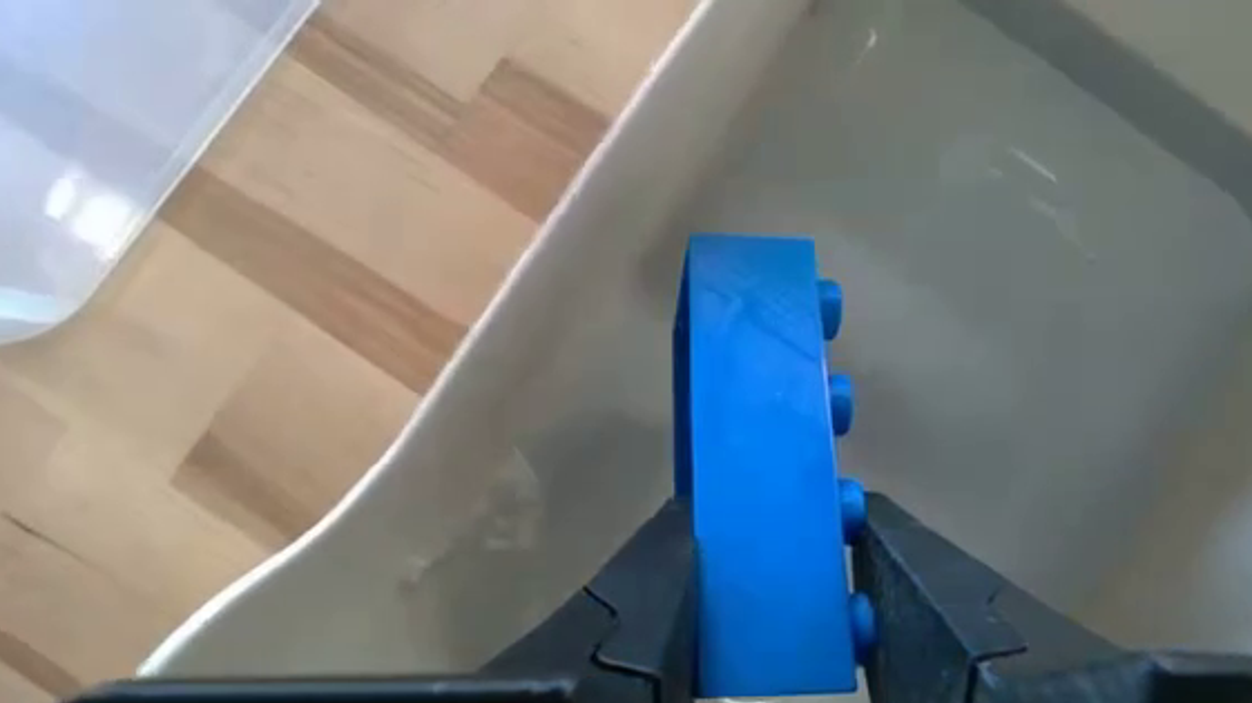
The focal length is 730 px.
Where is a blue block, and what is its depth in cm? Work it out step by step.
Pixel: (762, 514)
Opposite edges: (739, 238), (776, 694)
Span in pixels = √((776 - 739)² + (694 - 238)²) = 457 px
Real span ≈ 6.4 cm
Distance from the camera = focal length × real span / span in pixels = 730 × 6.4 / 457 = 10.2 cm
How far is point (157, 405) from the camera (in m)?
0.150
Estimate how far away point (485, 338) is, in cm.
10.1
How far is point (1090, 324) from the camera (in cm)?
16.3
